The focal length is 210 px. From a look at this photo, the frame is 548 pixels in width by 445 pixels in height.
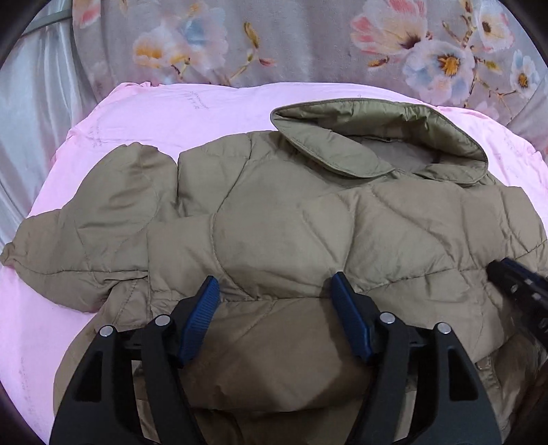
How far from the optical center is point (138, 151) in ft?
0.604

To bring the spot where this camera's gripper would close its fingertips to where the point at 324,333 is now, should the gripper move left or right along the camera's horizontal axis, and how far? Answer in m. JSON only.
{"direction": "right", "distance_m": 0.025}

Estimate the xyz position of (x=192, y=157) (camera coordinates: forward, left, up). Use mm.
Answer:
(215, 91, 72)

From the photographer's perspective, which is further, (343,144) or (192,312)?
(343,144)

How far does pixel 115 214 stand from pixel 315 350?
0.180 m

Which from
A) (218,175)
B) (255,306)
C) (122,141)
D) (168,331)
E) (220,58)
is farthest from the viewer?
(220,58)

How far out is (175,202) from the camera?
17.4 centimetres

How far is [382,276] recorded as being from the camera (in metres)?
0.110

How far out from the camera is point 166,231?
0.464 feet

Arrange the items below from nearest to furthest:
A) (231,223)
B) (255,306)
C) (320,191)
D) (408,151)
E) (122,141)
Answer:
(255,306)
(231,223)
(320,191)
(408,151)
(122,141)

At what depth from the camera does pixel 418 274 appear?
0.344 ft

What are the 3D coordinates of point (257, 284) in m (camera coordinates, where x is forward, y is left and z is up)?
(0.120, 0.010, -0.037)

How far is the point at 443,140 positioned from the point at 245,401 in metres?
0.301

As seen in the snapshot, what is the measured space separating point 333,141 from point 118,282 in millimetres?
219

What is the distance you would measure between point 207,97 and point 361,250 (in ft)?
1.313

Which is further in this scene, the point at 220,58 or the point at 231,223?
the point at 220,58

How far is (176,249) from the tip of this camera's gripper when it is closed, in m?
0.068

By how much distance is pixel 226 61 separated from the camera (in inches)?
14.68

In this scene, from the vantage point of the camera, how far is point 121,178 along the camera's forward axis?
0.158 metres

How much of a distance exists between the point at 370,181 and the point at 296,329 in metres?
0.139

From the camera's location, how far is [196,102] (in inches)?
13.26

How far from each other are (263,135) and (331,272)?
19.1 centimetres

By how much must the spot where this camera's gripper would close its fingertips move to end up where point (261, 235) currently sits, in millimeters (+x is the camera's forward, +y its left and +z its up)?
(1, 8, 26)

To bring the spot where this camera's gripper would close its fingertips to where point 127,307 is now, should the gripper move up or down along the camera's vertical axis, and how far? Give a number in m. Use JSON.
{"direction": "down", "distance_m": 0.022}

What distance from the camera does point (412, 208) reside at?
12.8 cm

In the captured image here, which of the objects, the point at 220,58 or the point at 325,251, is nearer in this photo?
the point at 325,251

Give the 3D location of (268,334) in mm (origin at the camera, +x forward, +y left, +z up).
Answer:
(97, 3, -57)
